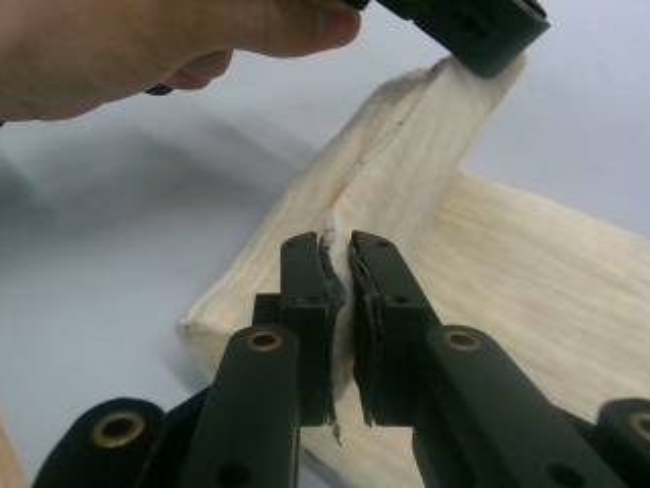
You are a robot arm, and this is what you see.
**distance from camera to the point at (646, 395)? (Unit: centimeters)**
16 cm

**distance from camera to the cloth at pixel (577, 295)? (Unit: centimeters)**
18 cm

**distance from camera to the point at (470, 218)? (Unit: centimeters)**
21 cm

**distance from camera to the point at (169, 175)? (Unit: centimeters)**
22 cm

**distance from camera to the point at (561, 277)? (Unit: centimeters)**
19 cm

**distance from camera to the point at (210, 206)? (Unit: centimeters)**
21 cm

